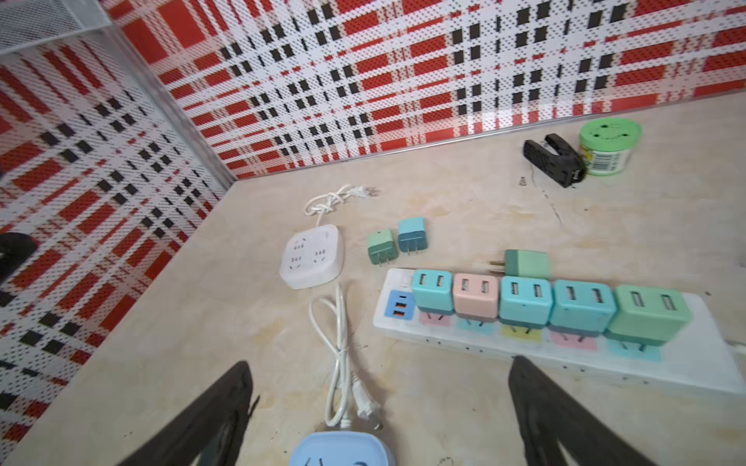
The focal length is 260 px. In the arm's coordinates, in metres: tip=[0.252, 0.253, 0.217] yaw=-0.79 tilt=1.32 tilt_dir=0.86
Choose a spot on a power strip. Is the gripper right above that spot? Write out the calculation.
Power strip: at (682, 373)
Where the gripper would land: below the picture
Gap right in the picture ≈ 0.191 m
Gap up in the picture ≈ 0.038 m
Picture right, in the arm's axes = (cos(yaw), sin(yaw)) = (cos(-0.79), sin(-0.79)) = (0.704, -0.710)
Picture up, in the arm's axes = (-sin(yaw), cos(yaw)) = (0.710, 0.704)
Move = gap right · picture right + gap up · picture up = 0.191 · (0.704, -0.710) + 0.038 · (0.710, 0.704) = (0.161, -0.109) m
Target = tip + move = (0.252, 0.253) + (0.161, -0.109) = (0.413, 0.144) m
Distance to move = √(0.161² + (-0.109)²) = 0.194 m
Lined up (within 0.02 m)? 0.194 ≥ 0.02, so no
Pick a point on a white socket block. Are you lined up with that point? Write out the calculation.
White socket block: at (312, 258)
Where the gripper would land: below the picture
Gap right in the picture ≈ -0.157 m
Gap up in the picture ≈ 0.243 m
Picture right, in the arm's axes = (cos(yaw), sin(yaw)) = (cos(-0.79), sin(-0.79)) = (0.704, -0.710)
Picture up, in the arm's axes = (-sin(yaw), cos(yaw)) = (0.710, 0.704)
Move = gap right · picture right + gap up · picture up = -0.157 · (0.704, -0.710) + 0.243 · (0.710, 0.704) = (0.062, 0.283) m
Target = tip + move = (0.252, 0.253) + (0.062, 0.283) = (0.314, 0.536) m
Distance to move = √(0.062² + 0.283²) = 0.290 m
Lined up (within 0.02 m)? 0.290 ≥ 0.02, so no
